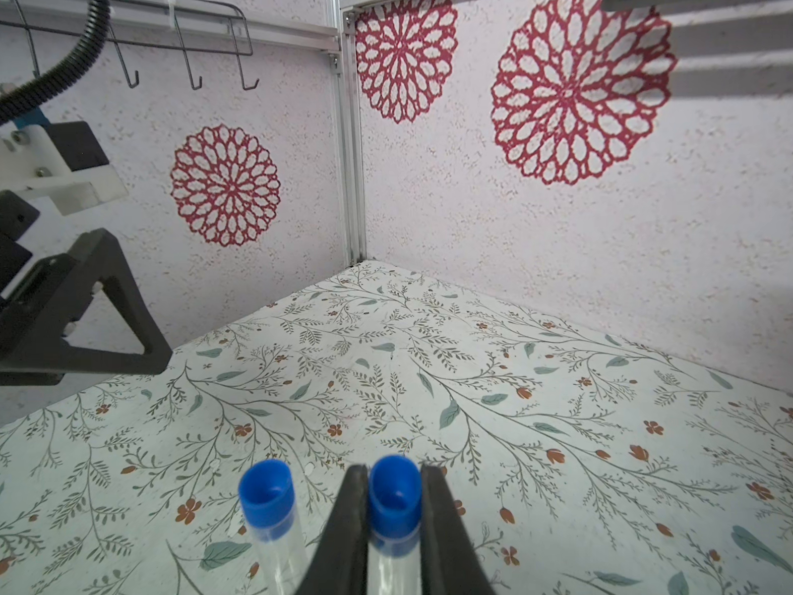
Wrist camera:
Would the blue cap at (393, 482) make it through a 3 centimetres-wide passage? Reply YES or NO.
YES

Quick check: how far is the tube at (265, 488) from the blue cap at (393, 482) (cm)? Round it.
Approx. 5 centimetres

